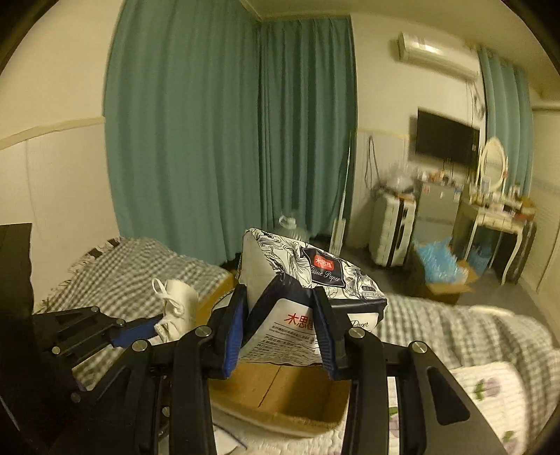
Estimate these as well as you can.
depth at point [289, 183]	2.03 meters
point [365, 101] depth from viewpoint	1.52 meters
farther of point [202, 203] and point [106, 142]	point [202, 203]
farther item, point [412, 241] vs point [185, 197]	point [412, 241]
camera-to-point [304, 176] distance	1.97 meters
